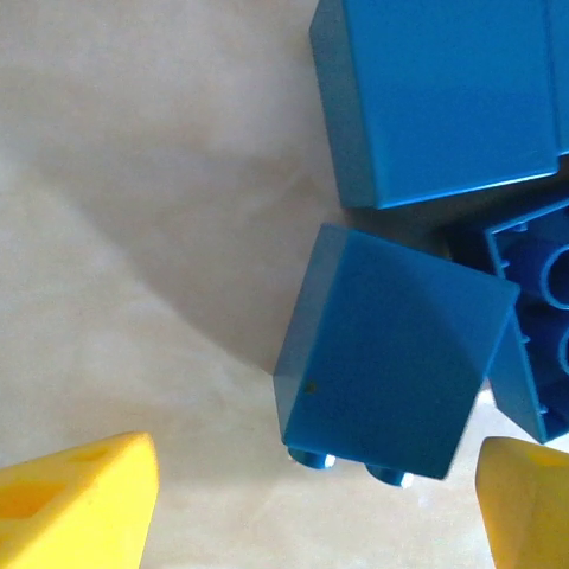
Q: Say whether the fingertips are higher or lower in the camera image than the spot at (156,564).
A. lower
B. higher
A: B
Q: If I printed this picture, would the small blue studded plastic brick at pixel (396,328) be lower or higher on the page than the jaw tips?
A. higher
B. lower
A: A
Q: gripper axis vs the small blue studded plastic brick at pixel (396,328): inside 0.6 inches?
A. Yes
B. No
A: B
